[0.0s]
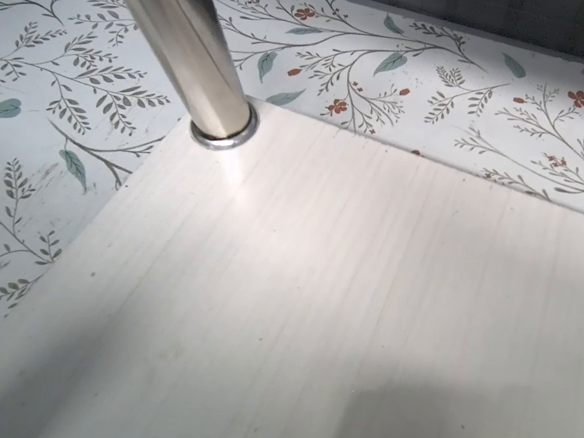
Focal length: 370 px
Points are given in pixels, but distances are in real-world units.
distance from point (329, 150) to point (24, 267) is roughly 0.189 meters
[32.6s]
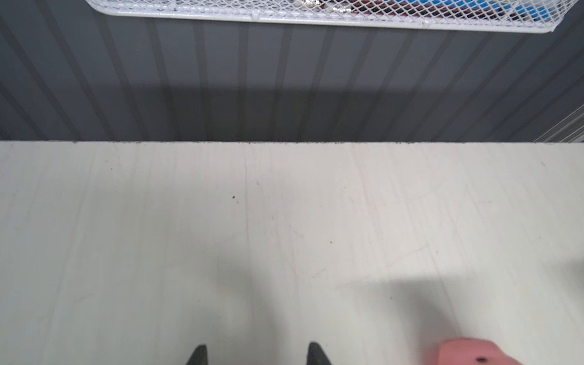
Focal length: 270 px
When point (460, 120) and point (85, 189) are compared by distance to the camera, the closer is point (85, 189).
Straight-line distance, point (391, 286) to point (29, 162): 0.185 meters.
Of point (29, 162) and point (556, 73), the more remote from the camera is point (556, 73).
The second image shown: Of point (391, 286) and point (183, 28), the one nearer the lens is point (391, 286).
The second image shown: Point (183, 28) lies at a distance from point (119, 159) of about 0.263 meters.
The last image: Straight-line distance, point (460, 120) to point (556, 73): 0.135 meters.
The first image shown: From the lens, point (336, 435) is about 0.113 meters away.
